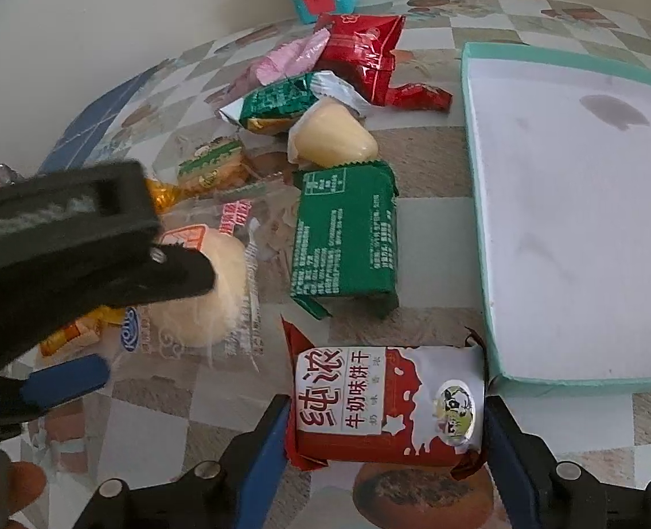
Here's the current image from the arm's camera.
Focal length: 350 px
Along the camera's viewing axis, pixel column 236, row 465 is 77mm out.
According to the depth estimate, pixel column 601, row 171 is 152mm from the camera.
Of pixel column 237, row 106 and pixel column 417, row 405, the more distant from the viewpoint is pixel column 237, row 106.
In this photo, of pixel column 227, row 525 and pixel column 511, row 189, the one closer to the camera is pixel column 227, row 525.
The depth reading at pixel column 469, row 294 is 143mm.
